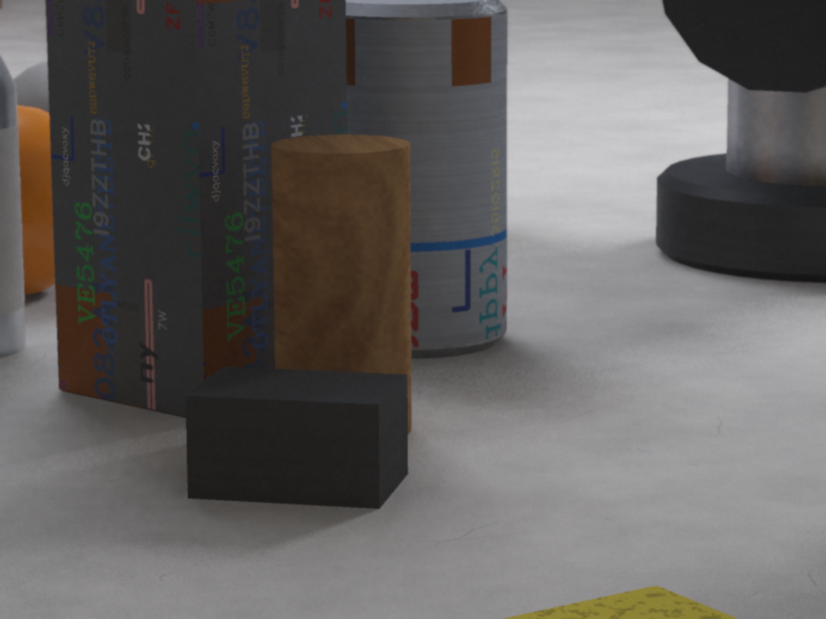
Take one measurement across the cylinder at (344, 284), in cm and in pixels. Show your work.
Actual size ≈ 4.1 cm
Opposite edges: (273, 285), (409, 284)
Apparent size = √((409 − 273)² + (285 − 284)²) = 136 px
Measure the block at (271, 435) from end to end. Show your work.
Actual size ≈ 6.4 cm
Opposite edges: (186, 432), (407, 442)
Apparent size = √((407 − 186)² + (442 − 432)²) = 221 px
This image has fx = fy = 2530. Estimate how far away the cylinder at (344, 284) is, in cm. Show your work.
Distance = focal length × actual size / apparent size = 2530 × 4.1 / 136 = 76.3 cm
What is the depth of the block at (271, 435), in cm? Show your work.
Distance = focal length × actual size / apparent size = 2530 × 6.4 / 221 = 73.3 cm
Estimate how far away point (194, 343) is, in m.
0.78
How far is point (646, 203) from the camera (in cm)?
120.1
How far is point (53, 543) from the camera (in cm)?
66.0
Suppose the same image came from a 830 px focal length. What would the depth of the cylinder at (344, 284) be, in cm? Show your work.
Distance = focal length × actual size / apparent size = 830 × 4.1 / 136 = 25.0 cm
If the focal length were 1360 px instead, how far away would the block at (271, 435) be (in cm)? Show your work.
Distance = focal length × actual size / apparent size = 1360 × 6.4 / 221 = 39.4 cm
